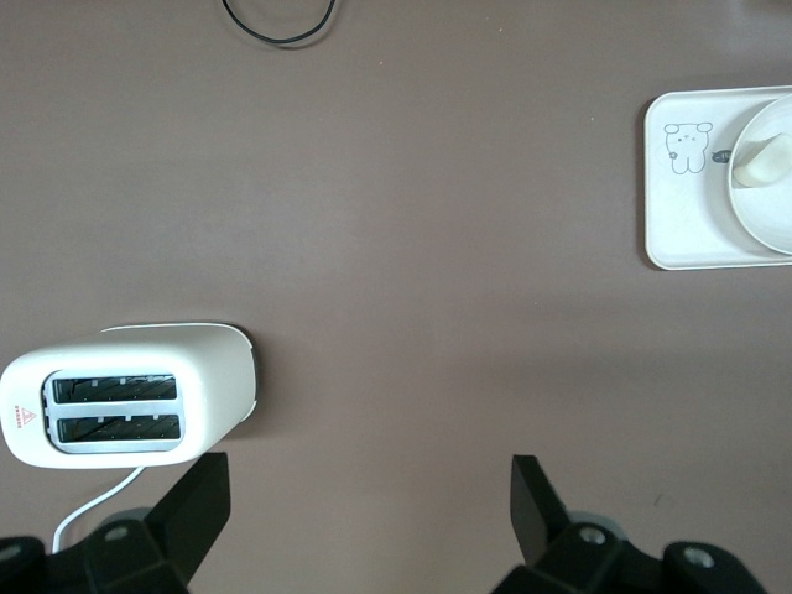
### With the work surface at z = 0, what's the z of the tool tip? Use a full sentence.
The fingertips are 47 cm off the work surface.

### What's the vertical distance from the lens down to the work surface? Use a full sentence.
The camera is 62 cm above the work surface.

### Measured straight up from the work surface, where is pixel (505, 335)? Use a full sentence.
Pixel (505, 335) is 0 cm above the work surface.

